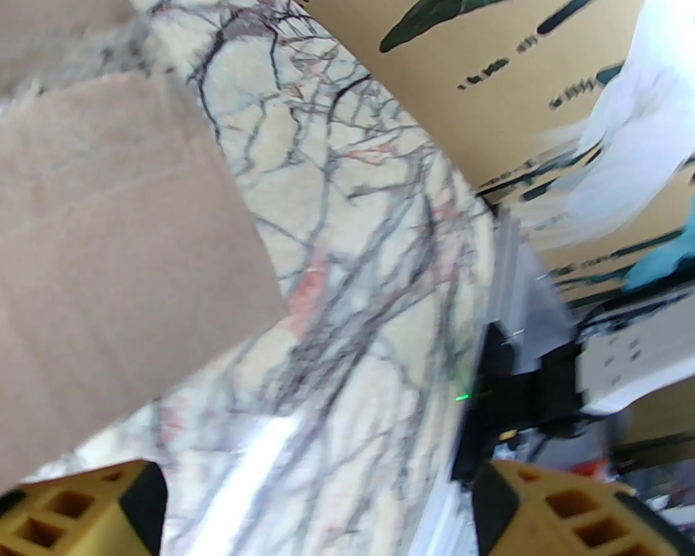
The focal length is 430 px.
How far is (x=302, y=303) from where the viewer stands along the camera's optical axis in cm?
31.4

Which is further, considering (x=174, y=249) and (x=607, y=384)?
(x=607, y=384)

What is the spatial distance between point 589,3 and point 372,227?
1.266ft

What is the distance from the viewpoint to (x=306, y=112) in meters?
0.376

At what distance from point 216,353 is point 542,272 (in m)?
0.568

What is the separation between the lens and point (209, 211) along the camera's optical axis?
0.282 m

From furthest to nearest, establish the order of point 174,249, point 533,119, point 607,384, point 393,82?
point 393,82 → point 533,119 → point 607,384 → point 174,249

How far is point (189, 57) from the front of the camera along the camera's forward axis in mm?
302

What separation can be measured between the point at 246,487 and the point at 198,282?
0.456ft

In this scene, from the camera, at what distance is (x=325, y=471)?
28.7cm

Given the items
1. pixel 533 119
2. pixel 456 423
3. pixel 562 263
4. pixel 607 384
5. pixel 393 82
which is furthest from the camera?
pixel 562 263

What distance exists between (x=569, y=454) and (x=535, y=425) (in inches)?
13.02

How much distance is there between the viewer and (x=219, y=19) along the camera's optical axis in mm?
336

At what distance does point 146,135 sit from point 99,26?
0.122 metres

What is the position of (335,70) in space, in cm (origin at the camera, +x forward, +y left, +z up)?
(42.6, 1.1, 22.9)

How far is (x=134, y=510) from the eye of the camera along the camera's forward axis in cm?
7.1

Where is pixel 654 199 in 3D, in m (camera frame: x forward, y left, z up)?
(0.488, -0.466, 0.116)

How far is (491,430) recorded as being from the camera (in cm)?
41.3

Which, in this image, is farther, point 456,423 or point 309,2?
point 309,2

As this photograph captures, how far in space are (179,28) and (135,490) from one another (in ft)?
1.206

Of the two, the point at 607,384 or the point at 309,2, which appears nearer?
the point at 607,384

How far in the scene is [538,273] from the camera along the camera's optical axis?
63.3 cm

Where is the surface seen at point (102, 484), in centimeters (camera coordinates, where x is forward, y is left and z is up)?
(6.9, 5.1, -4.4)
